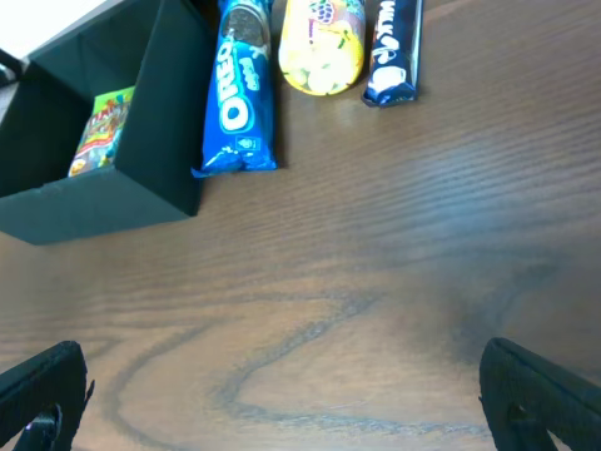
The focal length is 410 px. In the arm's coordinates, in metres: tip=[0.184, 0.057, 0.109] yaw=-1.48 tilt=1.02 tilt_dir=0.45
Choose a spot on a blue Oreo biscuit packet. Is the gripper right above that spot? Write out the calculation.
Blue Oreo biscuit packet: at (239, 110)
Spot straight below the gripper: (407, 408)
Offset right in the picture ~ -0.080 m
Offset up in the picture ~ 0.190 m
Picture right, in the arm's axes = (cos(yaw), sin(yaw)) = (cos(-1.48), sin(-1.48)) = (0.091, -0.996)
Picture up, in the arm's axes = (-sin(yaw), cos(yaw)) = (0.996, 0.091)
Move = offset right * picture right + offset up * picture up = -0.080 * (0.091, -0.996) + 0.190 * (0.996, 0.091) = (0.182, 0.097) m
New position = tip + move = (0.184, 0.057) + (0.182, 0.097) = (0.366, 0.154) m
Distance to move = sqrt(0.182**2 + 0.097**2) = 0.206 m
Lined up (within 0.02 m)? 0.206 >= 0.02, so no
